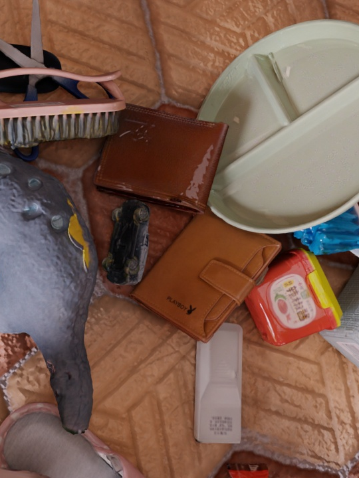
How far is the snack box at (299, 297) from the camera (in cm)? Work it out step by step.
Edge pixels: (279, 255), (317, 332)
Physical size parallel to the image plane ≈ 9.2 cm
Size in the image = √((317 − 279)² + (332 − 255)²) = 86 px
Focal length ≈ 610 px
Distance = focal length × physical size ÷ size in the image = 610 × 9.2 ÷ 86 = 65.3 cm
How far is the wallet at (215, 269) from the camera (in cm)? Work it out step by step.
Edge pixels: (271, 236), (188, 335)
Physical size parallel to the image plane ≈ 13.3 cm
Size in the image = √((271 − 188)² + (335 − 236)²) = 129 px
Distance = focal length × physical size ÷ size in the image = 610 × 13.3 ÷ 129 = 62.9 cm
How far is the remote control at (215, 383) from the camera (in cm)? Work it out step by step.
Edge pixels: (225, 322), (223, 443)
Physical size parallel to the image plane ≈ 12.8 cm
Size in the image = √((225 − 223)² + (443 − 322)²) = 121 px
Distance = focal length × physical size ÷ size in the image = 610 × 12.8 ÷ 121 = 64.5 cm
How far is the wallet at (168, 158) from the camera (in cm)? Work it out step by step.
Edge pixels: (105, 141), (216, 170)
Physical size parallel to the image plane ≈ 12.0 cm
Size in the image = √((216 − 105)² + (170 − 141)²) = 115 px
Distance = focal length × physical size ÷ size in the image = 610 × 12.0 ÷ 115 = 63.7 cm
